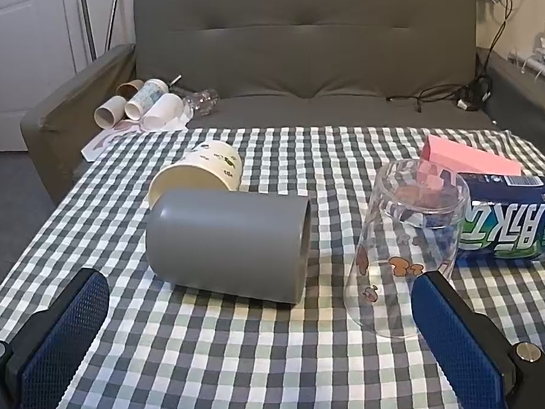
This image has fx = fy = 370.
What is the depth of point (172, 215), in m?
0.227
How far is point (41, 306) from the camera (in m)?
0.233
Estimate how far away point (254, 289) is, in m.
0.217
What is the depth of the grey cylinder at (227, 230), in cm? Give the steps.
True span ≈ 6.4 cm
Edges: (221, 292), (232, 192)
Apparent span = √((232 - 221)² + (292 - 192)²) = 101 px
Distance = focal length · true span / apparent span = 370 · 6.4 / 101 = 23.4 cm
